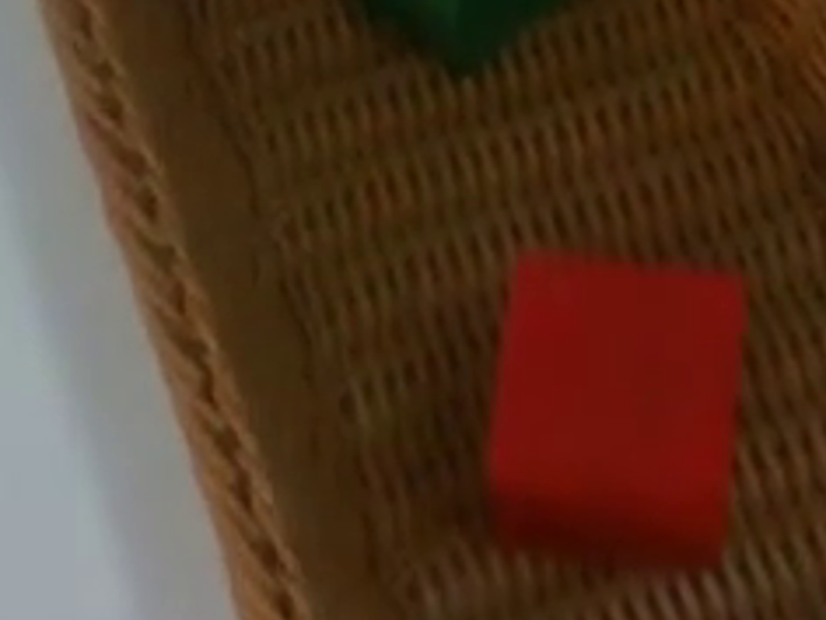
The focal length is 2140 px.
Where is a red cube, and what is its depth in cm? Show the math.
Pixel: (617, 359)
Endpoints: (600, 559), (629, 263)
Apparent size = sqrt((629 - 600)^2 + (559 - 263)^2) = 297 px
Real size: about 6.4 cm
Distance = focal length * real size / apparent size = 2140 * 6.4 / 297 = 46.1 cm
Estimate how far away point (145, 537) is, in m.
0.49
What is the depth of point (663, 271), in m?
0.45
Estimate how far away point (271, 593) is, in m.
0.42
